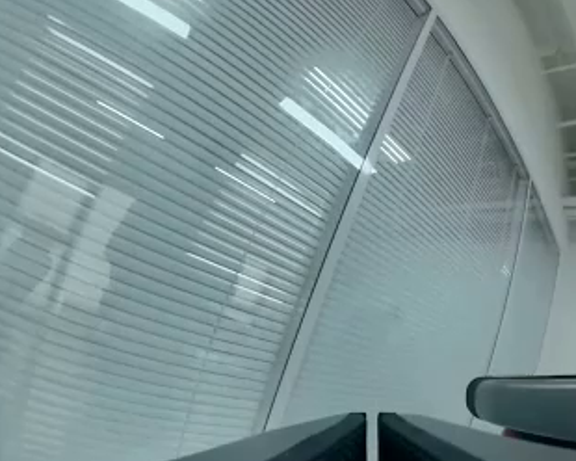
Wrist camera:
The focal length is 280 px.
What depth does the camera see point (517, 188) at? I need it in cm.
120.9
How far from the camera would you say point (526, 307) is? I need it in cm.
124.6
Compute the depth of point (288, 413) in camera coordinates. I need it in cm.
57.2
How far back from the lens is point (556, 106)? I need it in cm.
169.2
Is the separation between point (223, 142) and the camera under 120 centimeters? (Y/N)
Y
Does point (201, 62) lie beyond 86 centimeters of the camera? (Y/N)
N
